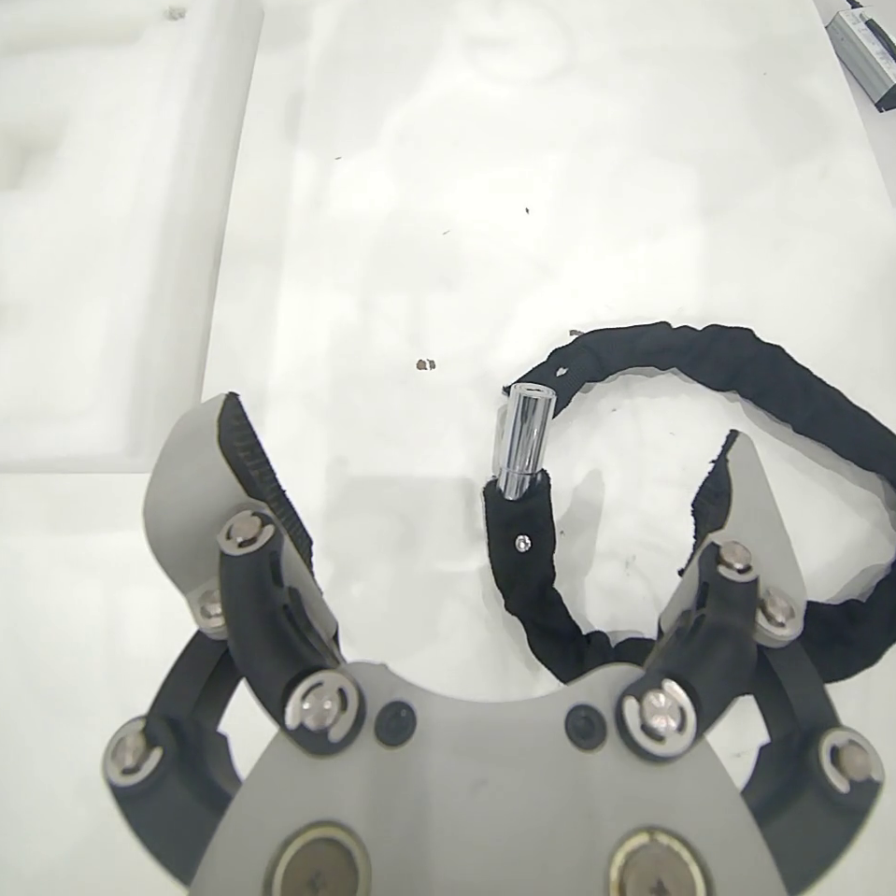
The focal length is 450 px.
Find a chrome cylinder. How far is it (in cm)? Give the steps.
Pixel: (522, 437)
Edge pixels: (510, 499), (535, 384)
Apparent span = sqrt((535 - 510)^2 + (499 - 384)^2) = 118 px
True span: about 4.8 cm
Depth = focal length * true span / apparent span = 450 * 4.8 / 118 = 18.3 cm
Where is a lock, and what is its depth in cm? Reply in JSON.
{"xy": [853, 441], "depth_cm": 20.4}
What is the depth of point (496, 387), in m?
0.220
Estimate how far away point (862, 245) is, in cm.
25.3
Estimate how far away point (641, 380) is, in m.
0.227
